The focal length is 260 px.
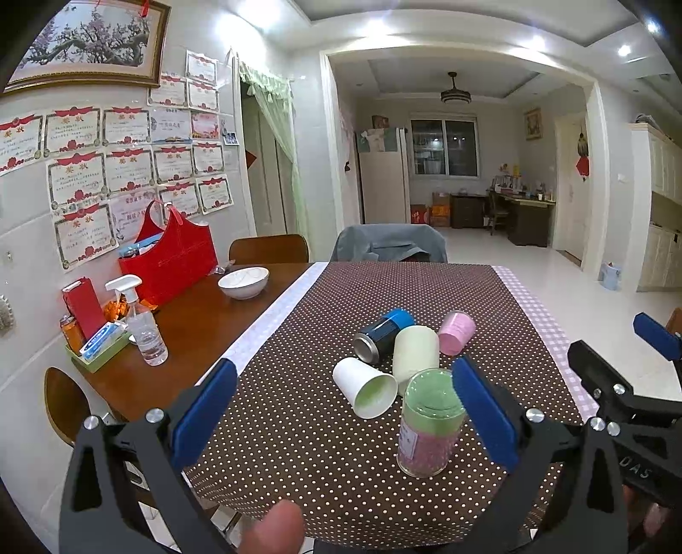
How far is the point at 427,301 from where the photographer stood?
0.651 meters

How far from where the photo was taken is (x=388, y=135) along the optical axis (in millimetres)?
3454

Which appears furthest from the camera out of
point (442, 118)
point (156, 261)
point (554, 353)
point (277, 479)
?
point (442, 118)

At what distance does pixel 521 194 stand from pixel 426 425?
192.22 inches

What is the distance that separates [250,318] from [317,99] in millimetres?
2410

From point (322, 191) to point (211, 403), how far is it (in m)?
2.575

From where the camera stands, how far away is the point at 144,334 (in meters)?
0.455

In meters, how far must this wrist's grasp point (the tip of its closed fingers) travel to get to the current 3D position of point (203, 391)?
0.071

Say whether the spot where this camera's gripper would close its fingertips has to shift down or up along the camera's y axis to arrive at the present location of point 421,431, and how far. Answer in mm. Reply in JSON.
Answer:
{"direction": "down", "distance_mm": 96}

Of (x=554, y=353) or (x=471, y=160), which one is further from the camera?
(x=471, y=160)

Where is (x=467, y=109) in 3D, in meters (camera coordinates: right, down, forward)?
(2.397, -3.360, 3.759)

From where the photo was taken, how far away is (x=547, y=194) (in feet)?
10.182

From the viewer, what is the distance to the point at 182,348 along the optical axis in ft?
1.776

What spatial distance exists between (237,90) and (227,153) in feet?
1.735

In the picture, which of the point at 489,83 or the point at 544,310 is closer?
the point at 544,310

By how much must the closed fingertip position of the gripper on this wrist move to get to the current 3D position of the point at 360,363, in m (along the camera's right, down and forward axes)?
(0.028, 0.083, 0.254)

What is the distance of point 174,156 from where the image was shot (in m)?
0.972

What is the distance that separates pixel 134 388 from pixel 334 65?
131.26 inches

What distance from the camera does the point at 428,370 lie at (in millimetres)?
231

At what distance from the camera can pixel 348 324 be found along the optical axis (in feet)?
1.932

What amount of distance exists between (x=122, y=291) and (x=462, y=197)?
4.976 metres

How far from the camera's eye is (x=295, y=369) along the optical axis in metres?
0.463

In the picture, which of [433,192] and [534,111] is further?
[433,192]

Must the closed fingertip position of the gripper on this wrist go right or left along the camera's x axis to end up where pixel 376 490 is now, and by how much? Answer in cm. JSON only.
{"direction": "right", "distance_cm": 4.0}

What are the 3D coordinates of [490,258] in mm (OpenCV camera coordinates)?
(1875, -335, 2940)

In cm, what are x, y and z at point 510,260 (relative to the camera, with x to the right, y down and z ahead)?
(214.3, -31.6, 285.4)

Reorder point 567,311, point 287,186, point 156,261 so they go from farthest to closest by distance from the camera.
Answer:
point 287,186 > point 567,311 > point 156,261
